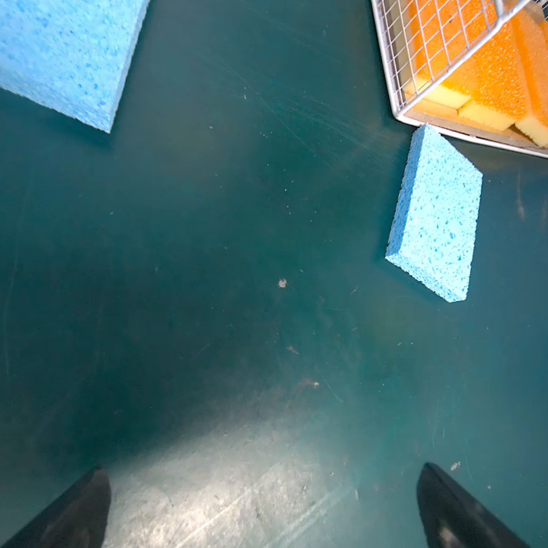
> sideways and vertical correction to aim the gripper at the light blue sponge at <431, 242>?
right: 13.1 cm; up: 1.9 cm
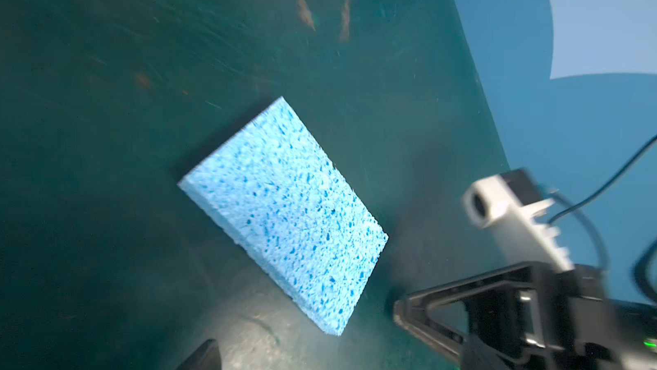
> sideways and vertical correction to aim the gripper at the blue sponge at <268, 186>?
left: 3.9 cm; up: 1.8 cm
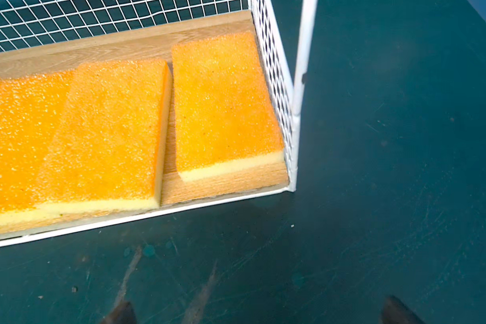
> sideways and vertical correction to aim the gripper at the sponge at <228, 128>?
left: 1.5 cm; up: 2.4 cm
